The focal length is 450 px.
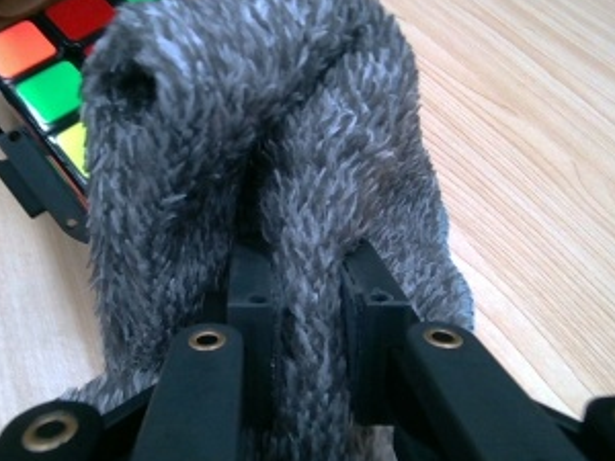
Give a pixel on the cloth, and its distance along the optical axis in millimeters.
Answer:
[269, 183], 87 millimeters

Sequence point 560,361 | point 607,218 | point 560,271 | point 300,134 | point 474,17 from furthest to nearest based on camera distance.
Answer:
1. point 474,17
2. point 607,218
3. point 560,271
4. point 560,361
5. point 300,134

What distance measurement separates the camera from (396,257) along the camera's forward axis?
10.8 centimetres

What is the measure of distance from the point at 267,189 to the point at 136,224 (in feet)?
0.085

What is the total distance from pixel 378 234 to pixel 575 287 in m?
0.162

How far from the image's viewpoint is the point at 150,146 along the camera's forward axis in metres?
0.075

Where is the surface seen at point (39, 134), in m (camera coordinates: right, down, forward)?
(-0.066, -0.024, 0.104)

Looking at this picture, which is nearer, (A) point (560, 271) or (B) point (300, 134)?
(B) point (300, 134)

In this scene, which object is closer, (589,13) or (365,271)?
(365,271)

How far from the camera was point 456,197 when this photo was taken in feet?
0.791

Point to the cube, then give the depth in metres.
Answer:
(50,82), 0.108 metres

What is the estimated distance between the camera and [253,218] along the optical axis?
0.298 feet

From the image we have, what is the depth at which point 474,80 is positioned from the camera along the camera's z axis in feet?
0.998

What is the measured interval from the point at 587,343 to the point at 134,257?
0.200m

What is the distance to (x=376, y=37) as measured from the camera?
9.2cm

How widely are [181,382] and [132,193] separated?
3.7 centimetres

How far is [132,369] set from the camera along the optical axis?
0.287 ft

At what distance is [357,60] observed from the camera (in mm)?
90

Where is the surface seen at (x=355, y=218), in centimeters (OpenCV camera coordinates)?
(0.9, -0.2, 9.0)
